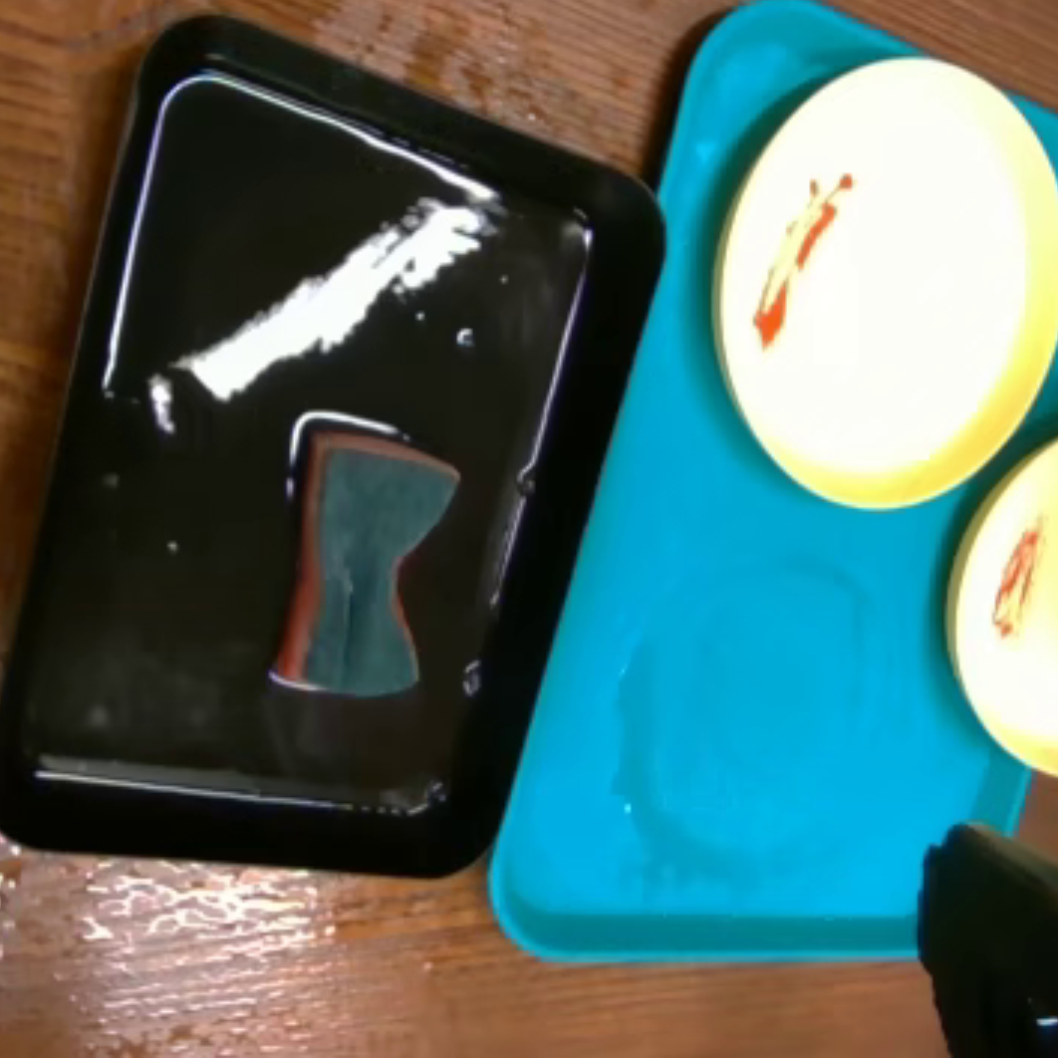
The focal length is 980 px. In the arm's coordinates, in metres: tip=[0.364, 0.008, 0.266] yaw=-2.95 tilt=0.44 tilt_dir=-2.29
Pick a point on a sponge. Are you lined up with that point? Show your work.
Sponge: pixel (381, 488)
Going straight down, the gripper lands at: (182, 479)
Error right in the picture ≈ 0.072 m
Error up in the picture ≈ -0.007 m
Picture right, in the arm's axes = (cos(yaw), sin(yaw)) = (cos(-2.95), sin(-2.95)) = (-0.982, -0.190)
Picture up, in the arm's axes = (-sin(yaw), cos(yaw)) = (0.190, -0.982)
Move = error right × picture right + error up × picture up = 0.072 × (-0.982, -0.190) + (-0.007) × (0.190, -0.982) = (-0.072, -0.007) m
Target = tip + move = (0.364, 0.008) + (-0.072, -0.007) = (0.292, 0.001) m
Distance to move = √((-0.072)² + (-0.007)²) = 0.072 m
Lined up (within 0.02 m)? 0.072 ≥ 0.02, so no
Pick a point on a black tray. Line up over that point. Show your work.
Black tray: pixel (354, 231)
Going straight down, the gripper lands at: (182, 479)
Error right in the picture ≈ 0.062 m
Error up in the picture ≈ 0.087 m
Picture right, in the arm's axes = (cos(yaw), sin(yaw)) = (cos(-2.95), sin(-2.95)) = (-0.982, -0.190)
Picture up, in the arm's axes = (-sin(yaw), cos(yaw)) = (0.190, -0.982)
Move = error right × picture right + error up × picture up = 0.062 × (-0.982, -0.190) + 0.087 × (0.190, -0.982) = (-0.044, -0.097) m
Target = tip + move = (0.364, 0.008) + (-0.044, -0.097) = (0.320, -0.089) m
Distance to move = √((-0.044)² + (-0.097)²) = 0.107 m
Lined up already (within 0.02 m)? 0.107 ≥ 0.02, so no
